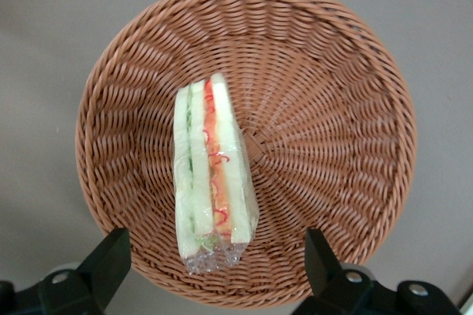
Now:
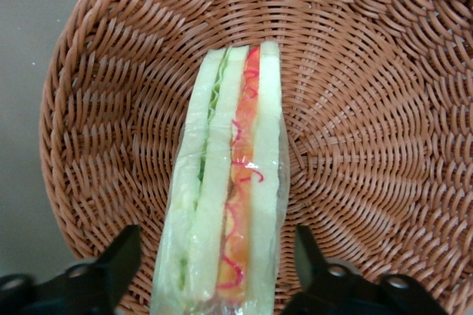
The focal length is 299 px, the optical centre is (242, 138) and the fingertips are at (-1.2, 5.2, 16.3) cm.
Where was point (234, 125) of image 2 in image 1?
[205, 132]
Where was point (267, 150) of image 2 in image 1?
[227, 142]
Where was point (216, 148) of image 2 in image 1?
[196, 149]
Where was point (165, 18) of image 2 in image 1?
[144, 75]
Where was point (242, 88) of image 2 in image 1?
[205, 108]
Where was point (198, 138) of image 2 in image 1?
[184, 146]
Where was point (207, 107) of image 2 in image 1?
[185, 126]
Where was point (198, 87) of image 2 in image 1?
[177, 115]
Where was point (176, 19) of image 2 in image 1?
[152, 73]
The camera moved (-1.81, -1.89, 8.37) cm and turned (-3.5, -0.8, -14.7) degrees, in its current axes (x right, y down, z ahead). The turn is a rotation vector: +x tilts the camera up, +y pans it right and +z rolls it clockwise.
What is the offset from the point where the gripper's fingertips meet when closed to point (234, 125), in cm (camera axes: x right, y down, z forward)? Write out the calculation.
Match in image 1: (205, 132)
Lens distortion: small
Corrected for the turn = (205, 132) rotated by (3.5, 0.8, 14.7) degrees = (214, 105)
Disparity in x = 214 - 234 = -20 px
Pixels from centre = 214 - 242 = -28 px
Depth = (focal length · move right - pixels from centre · move ahead) / disparity = (299 · (-1.81) - (-28) · 8.37) / (-20) = (-541.19 - (-234.36)) / (-20) = -306.83 / (-20) = 15.3 cm
Right of the camera = (x - centre x) · depth / focal length = (234 - 242) · 15.3 / 299 = -0.4 cm
Down from the camera = (y - centre y) · depth / focal length = (125 - 138) · 15.3 / 299 = -0.7 cm
From the fingertips = (right, down, depth) - fingertips = (-0.4, -0.7, 15.3) - (-1.2, 5.2, 16.3) = (0.8, -5.9, -1.0) cm
Between the fingers? no
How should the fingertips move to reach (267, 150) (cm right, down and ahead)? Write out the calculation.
Match in image 1: (227, 142)
Lens distortion: small
Corrected for the turn = (227, 142) rotated by (3.5, 0.8, 14.7) degrees = (233, 121)
Disparity in x = 233 - 267 = -34 px
Pixels from centre = 233 - 242 = -9 px
Depth = (focal length · move right - pixels from centre · move ahead) / disparity = (299 · (-1.81) - (-9) · 8.37) / (-34) = (-541.19 - (-75.33)) / (-34) = -465.86 / (-34) = 13.7 cm
Right of the camera = (x - centre x) · depth / focal length = (267 - 242) · 13.7 / 299 = 1.1 cm
Down from the camera = (y - centre y) · depth / focal length = (150 - 138) · 13.7 / 299 = 0.5 cm
From the fingertips = (right, down, depth) - fingertips = (1.1, 0.5, 13.7) - (-1.2, 5.2, 16.3) = (2.3, -4.7, -2.6) cm
Between the fingers? no
